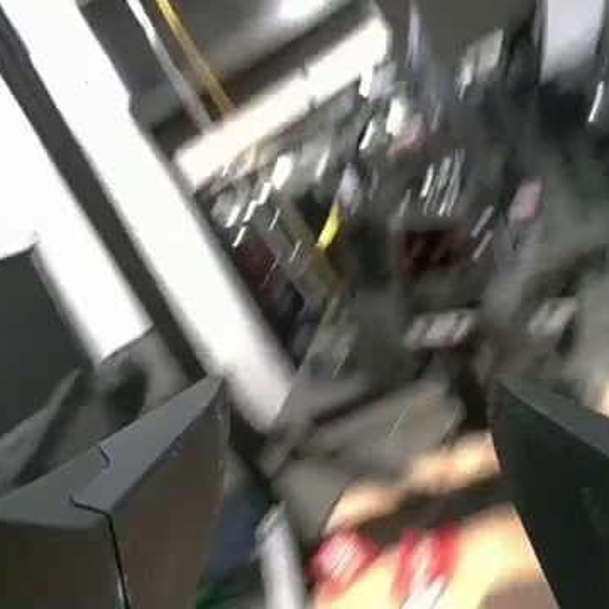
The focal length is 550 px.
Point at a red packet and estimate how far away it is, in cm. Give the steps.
Location: (427, 564)
Edges: (396, 567), (454, 567)
Span in the image = 454 - 396 = 58 px
True span ≈ 7.0 cm
Distance = focal length × true span / span in the image = 550 × 7.0 / 58 = 66.4 cm
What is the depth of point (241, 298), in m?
3.808
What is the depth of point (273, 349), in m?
3.841
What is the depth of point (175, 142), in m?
3.643
